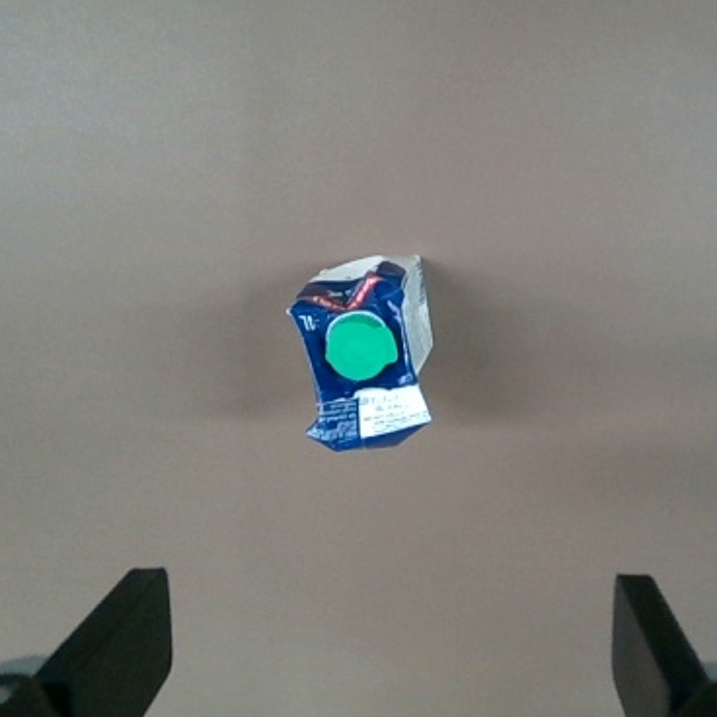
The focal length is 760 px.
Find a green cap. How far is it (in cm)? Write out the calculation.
Pixel: (359, 343)
Endpoints: (326, 346), (396, 346)
Size in pixels = 396 − 326 = 70 px
Actual size ≈ 3.4 cm
Depth = focal length × actual size / size in pixels = 760 × 3.4 / 70 = 36.9 cm
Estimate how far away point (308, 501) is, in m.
0.582
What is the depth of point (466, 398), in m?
0.571
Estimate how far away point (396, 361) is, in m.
0.366
